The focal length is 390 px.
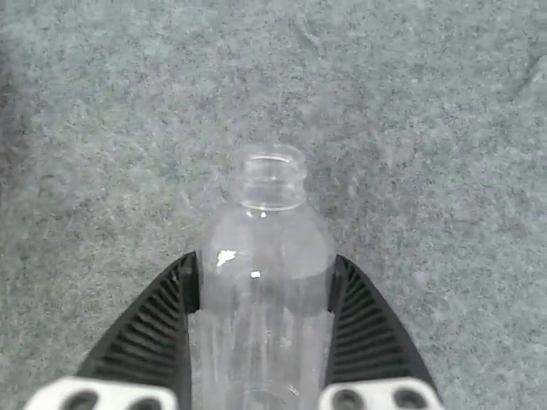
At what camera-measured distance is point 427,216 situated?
23.3 cm

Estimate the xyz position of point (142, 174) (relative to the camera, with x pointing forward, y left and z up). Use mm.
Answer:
(229, 75, 17)

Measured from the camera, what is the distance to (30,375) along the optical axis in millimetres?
206

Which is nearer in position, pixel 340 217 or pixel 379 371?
pixel 379 371

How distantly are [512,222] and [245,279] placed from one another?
0.19m

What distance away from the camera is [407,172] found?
23.8 cm

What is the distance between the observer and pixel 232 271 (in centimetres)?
12.5

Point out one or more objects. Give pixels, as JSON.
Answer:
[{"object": "bare-necked bottle", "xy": [266, 248]}]

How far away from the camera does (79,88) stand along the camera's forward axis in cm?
23.8

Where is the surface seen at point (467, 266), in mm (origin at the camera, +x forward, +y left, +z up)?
(228, -116, -37)

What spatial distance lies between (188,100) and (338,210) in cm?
11.4

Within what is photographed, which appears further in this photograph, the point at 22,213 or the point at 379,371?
the point at 22,213

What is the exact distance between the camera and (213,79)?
243 millimetres

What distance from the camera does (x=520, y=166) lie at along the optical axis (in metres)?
0.24

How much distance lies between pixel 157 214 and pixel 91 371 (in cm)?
15.1

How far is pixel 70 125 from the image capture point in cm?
23.3

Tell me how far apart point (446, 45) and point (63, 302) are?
0.28m
